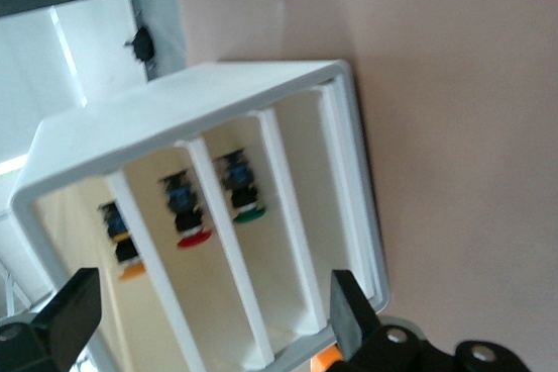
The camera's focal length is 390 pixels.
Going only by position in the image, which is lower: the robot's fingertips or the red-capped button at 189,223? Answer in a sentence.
In the image, the robot's fingertips appear lower than the red-capped button at 189,223.

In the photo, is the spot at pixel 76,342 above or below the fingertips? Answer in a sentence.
In the photo, the spot at pixel 76,342 is below the fingertips.

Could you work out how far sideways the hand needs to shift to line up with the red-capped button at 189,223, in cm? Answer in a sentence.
In the left-right direction, the red-capped button at 189,223 is displaced from the claw by 4.4cm to the left.

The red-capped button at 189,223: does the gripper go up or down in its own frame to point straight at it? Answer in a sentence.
For pointing at the red-capped button at 189,223, the required vertical shift in the gripper frame is down.

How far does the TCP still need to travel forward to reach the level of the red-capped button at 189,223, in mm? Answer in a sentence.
Moving straight along its axis, the tool tip reaches the level of the red-capped button at 189,223 after 245mm.

